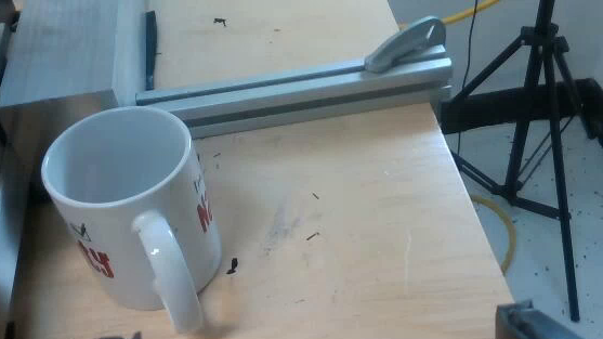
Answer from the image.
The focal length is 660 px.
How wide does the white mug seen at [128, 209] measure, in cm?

7.7 cm

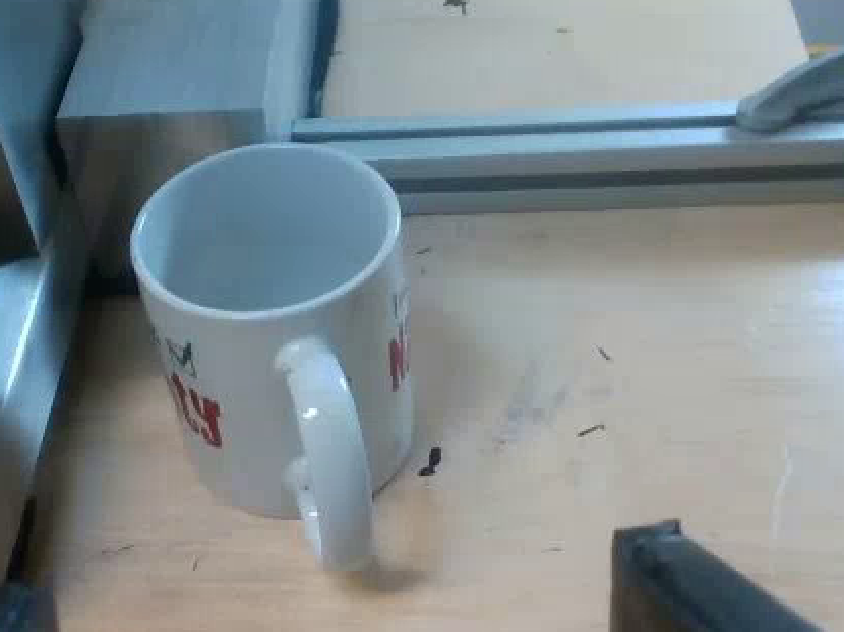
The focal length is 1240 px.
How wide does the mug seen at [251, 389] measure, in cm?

7.7 cm

